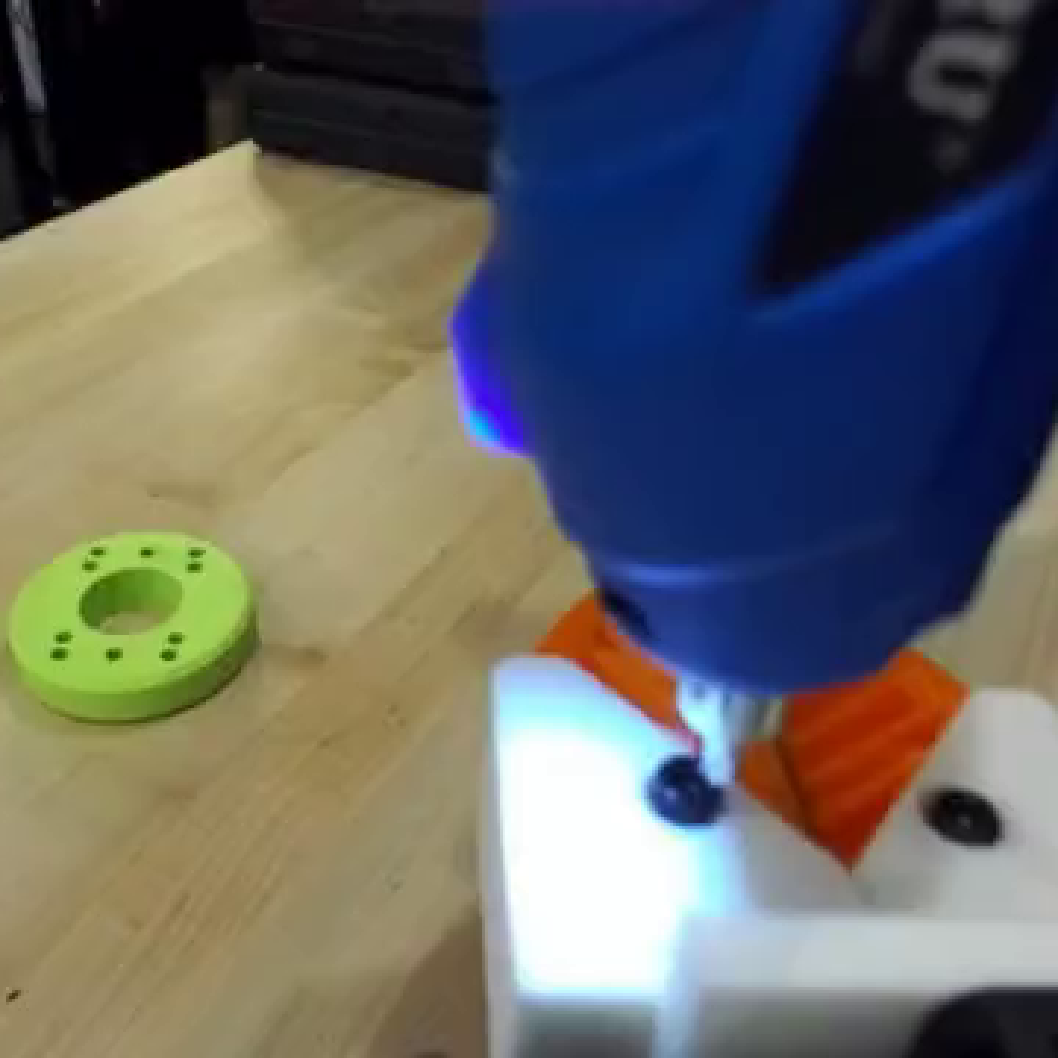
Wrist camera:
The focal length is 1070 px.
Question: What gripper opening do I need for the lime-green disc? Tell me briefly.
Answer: My estimate is 8.6 centimetres.

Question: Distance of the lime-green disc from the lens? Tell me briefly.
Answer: Roughly 41.6 centimetres.

